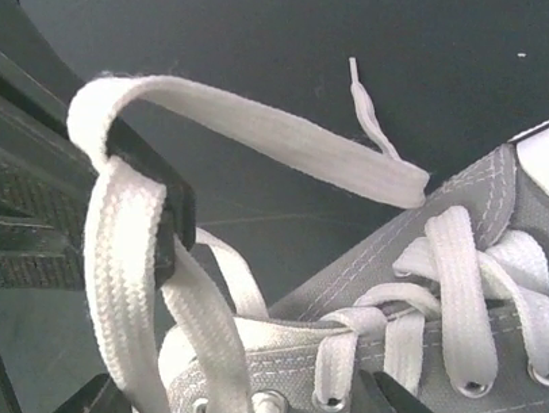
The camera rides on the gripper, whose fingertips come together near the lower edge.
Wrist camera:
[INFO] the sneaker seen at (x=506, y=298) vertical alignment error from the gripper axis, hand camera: up by 0.003 m
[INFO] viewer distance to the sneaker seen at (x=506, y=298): 0.119 m
